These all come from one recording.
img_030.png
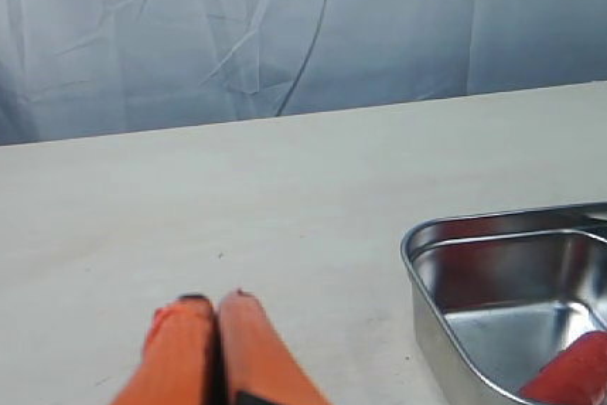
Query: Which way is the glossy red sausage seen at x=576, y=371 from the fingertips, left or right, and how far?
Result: 18.1 centimetres to the right
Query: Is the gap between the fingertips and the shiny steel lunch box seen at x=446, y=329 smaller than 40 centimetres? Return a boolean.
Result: true
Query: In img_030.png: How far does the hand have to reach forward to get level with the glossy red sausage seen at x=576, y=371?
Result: 18.9 centimetres
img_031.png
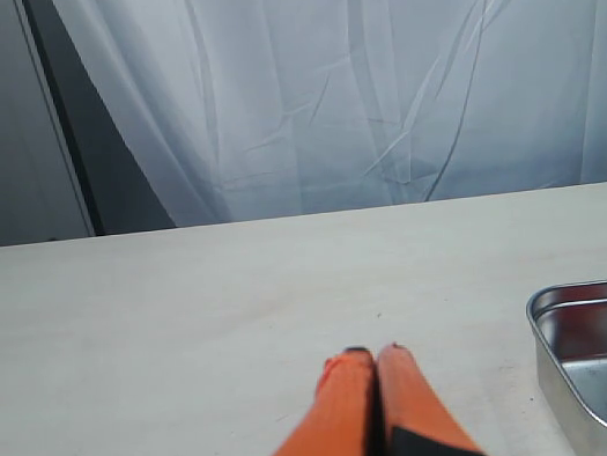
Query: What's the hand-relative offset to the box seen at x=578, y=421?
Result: 11.7 centimetres to the right, then 13.8 centimetres down, then 16.7 centimetres forward
